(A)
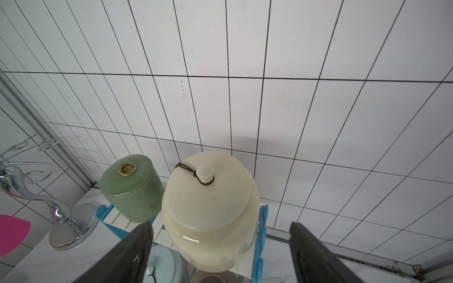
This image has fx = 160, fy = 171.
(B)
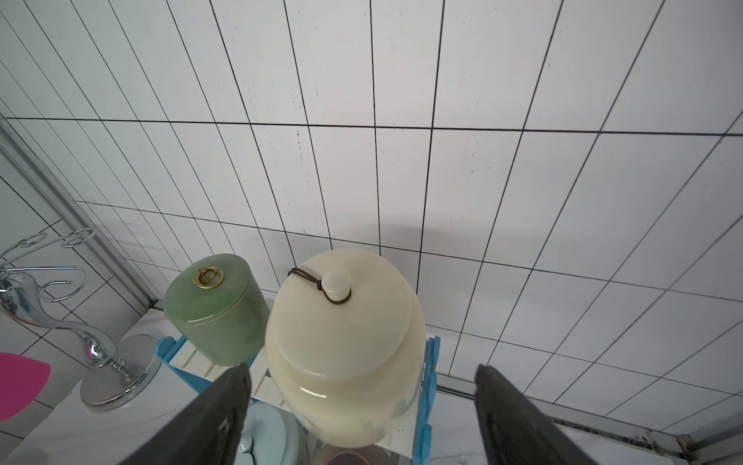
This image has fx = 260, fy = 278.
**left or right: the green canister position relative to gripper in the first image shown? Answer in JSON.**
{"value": "left"}

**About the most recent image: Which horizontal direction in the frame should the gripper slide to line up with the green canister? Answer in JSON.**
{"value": "left"}

